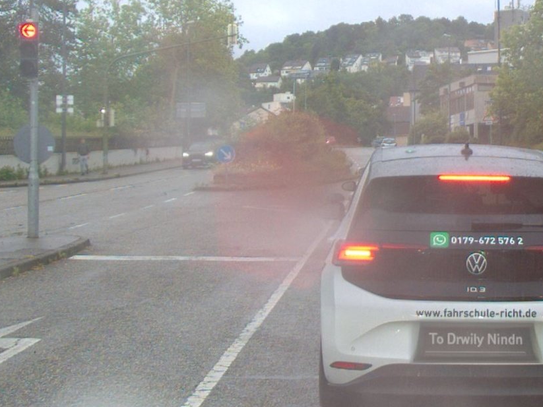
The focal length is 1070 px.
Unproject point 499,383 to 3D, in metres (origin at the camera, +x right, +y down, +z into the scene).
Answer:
(1.20, 0.92, 5.59)

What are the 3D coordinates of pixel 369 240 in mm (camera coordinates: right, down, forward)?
(532, 195, 5828)

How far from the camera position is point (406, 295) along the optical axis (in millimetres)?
5791

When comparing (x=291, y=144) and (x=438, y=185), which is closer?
(x=438, y=185)

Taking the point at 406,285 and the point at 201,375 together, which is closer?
the point at 406,285

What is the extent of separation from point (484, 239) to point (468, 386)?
76 centimetres

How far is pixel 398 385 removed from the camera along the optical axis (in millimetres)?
5687

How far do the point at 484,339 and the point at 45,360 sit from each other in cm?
371

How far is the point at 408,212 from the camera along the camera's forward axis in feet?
19.0

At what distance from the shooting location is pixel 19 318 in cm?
1013

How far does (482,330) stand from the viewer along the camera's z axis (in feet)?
18.4

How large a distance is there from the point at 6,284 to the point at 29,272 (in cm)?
104

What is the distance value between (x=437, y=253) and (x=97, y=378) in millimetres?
2845

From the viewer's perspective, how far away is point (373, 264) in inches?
232

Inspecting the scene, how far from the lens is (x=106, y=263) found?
581 inches

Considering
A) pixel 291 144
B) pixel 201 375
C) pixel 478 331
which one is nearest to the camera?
pixel 478 331

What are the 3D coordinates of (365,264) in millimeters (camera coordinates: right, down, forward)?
(519, 323, 5905)

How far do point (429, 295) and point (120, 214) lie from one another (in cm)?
2006

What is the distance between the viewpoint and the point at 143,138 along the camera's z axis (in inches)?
2682

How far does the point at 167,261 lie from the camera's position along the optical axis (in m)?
15.0

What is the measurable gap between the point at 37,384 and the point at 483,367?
3.12 meters

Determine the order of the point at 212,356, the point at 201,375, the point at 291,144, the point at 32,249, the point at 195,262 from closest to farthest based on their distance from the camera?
the point at 201,375, the point at 212,356, the point at 195,262, the point at 32,249, the point at 291,144

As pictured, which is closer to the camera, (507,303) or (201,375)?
(507,303)
